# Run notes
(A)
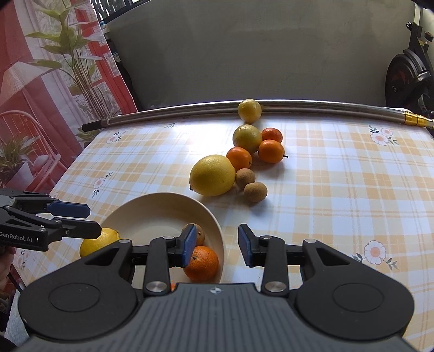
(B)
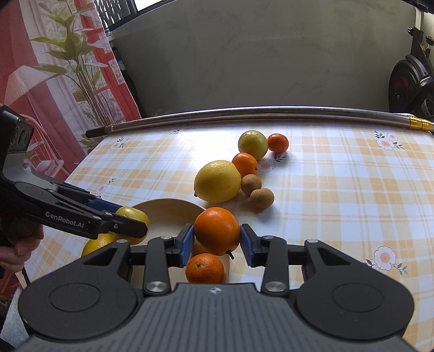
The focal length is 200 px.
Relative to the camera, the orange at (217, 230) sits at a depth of 12.8 centimeters.
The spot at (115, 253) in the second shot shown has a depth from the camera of 7.4 centimeters.
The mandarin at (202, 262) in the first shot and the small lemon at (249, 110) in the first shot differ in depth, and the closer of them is the mandarin.
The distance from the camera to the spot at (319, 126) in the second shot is 35.0 centimeters.
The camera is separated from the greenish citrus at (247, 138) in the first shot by 29.9 centimeters.
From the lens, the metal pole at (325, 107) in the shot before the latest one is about 35.0 centimeters away.
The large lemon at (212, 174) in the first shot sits 25.1 centimeters from the camera.
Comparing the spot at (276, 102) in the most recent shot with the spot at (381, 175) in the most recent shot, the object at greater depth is the spot at (276, 102) in the most recent shot.
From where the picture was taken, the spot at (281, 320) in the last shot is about 4.1 centimeters away.
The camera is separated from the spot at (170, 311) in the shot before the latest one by 4.5 centimeters.
